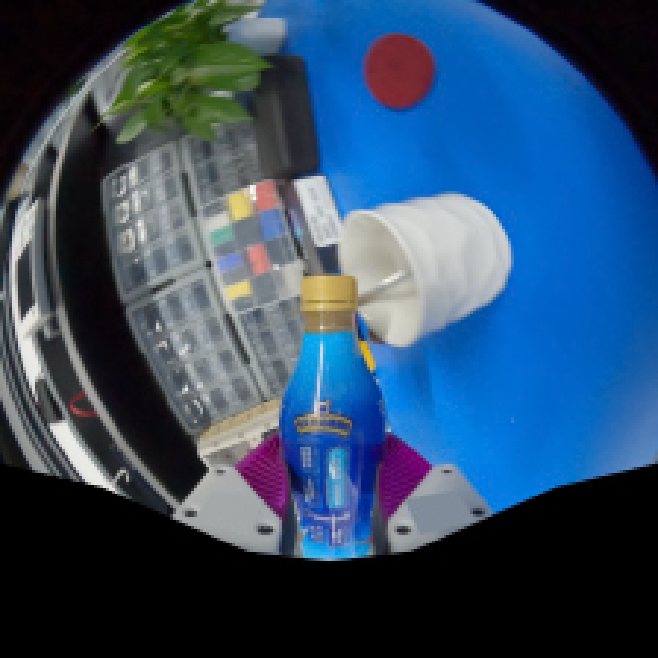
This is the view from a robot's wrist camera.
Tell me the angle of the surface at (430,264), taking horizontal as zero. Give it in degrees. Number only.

89

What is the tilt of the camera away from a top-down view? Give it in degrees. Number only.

73

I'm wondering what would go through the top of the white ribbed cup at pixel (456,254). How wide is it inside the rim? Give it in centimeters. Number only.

7.4

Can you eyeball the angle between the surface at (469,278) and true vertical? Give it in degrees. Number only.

1

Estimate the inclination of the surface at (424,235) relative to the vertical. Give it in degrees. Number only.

2

